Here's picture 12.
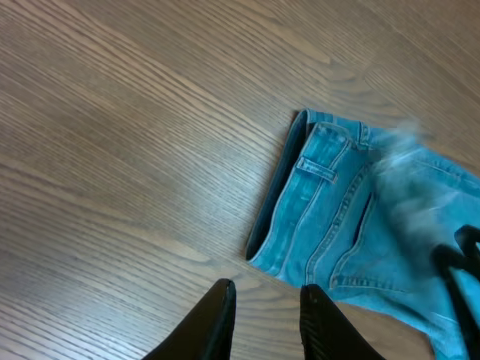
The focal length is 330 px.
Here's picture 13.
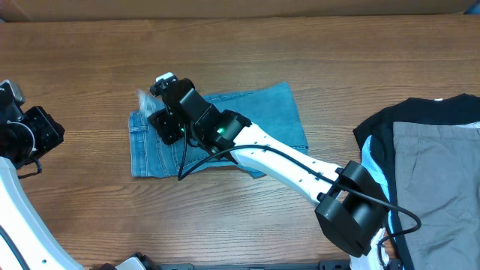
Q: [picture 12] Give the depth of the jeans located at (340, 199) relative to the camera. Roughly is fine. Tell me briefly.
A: Depth: 38cm.
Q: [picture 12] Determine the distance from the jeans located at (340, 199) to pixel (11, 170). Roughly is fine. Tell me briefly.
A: About 35cm apart.
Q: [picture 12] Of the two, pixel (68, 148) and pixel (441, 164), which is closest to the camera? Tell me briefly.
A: Pixel (68, 148) is closest.
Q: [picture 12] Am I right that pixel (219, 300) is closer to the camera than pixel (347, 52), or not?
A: Yes.
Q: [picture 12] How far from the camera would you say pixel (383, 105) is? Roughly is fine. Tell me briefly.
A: I'd say 41cm.
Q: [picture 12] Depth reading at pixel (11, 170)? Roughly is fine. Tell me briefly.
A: 34cm, roughly.
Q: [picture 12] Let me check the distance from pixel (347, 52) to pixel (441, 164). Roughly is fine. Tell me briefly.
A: Around 20cm, point to point.
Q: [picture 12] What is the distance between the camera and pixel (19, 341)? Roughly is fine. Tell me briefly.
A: Depth: 34cm.
